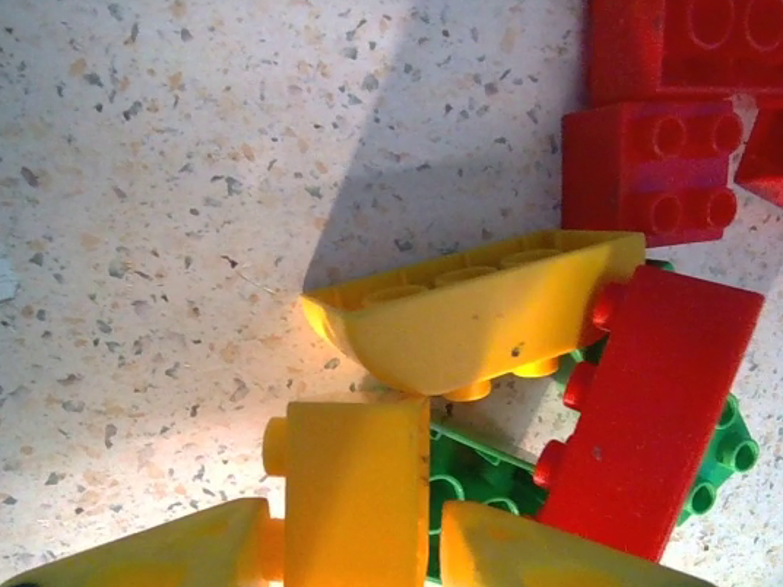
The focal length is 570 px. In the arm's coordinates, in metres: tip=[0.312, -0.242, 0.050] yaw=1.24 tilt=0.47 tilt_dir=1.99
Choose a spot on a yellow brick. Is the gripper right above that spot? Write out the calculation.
Yellow brick: pixel (348, 476)
Where the gripper would land: (355, 530)
Gap right in the picture ≈ -0.004 m
Gap up in the picture ≈ 0.014 m
Picture right, in the arm's axes = (cos(yaw), sin(yaw)) = (cos(1.24), sin(1.24)) = (0.325, 0.946)
Picture up, in the arm's axes = (-sin(yaw), cos(yaw)) = (-0.946, 0.325)
Move = gap right · picture right + gap up · picture up = -0.004 · (0.325, 0.946) + 0.014 · (-0.946, 0.325) = (-0.015, 0.001) m
Goal = tip + move = (0.312, -0.242) + (-0.015, 0.001) = (0.297, -0.241) m
Distance to move = √((-0.015)² + 0.001²) = 0.015 m
Lined up (within 0.02 m)? 0.015 < 0.02, so yes
